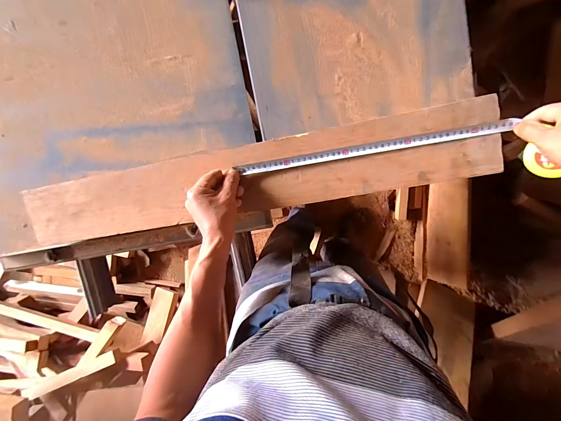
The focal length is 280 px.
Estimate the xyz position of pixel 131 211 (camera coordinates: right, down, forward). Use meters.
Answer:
(-0.292, 0.001, 0.556)

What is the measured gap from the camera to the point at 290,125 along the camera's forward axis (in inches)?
22.60

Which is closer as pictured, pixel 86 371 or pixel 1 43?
pixel 1 43

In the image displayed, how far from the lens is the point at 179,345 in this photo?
376 mm

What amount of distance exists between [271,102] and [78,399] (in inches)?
58.08

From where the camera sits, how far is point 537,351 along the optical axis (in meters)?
1.084

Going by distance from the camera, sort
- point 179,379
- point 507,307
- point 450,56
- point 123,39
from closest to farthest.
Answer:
point 179,379 < point 450,56 < point 123,39 < point 507,307

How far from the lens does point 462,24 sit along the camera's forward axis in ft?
1.621

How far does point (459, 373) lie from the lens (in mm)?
961

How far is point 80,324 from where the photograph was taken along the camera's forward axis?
50.02 inches

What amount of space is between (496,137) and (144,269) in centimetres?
151.2

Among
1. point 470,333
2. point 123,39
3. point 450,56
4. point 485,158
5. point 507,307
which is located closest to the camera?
point 485,158

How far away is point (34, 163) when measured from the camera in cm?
66.9

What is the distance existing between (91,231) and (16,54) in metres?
0.427

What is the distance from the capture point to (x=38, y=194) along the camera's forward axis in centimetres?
53.7

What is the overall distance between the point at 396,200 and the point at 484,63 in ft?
1.783

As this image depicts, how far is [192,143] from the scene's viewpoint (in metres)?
0.593

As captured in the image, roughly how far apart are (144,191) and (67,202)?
153 mm

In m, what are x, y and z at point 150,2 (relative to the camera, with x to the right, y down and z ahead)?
(-0.268, -0.427, 0.585)

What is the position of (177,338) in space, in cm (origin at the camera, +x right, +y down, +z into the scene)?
(-13.8, 17.1, 38.0)

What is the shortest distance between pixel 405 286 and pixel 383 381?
1.044 m

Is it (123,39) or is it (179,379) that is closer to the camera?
(179,379)

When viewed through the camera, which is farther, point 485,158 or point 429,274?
point 429,274
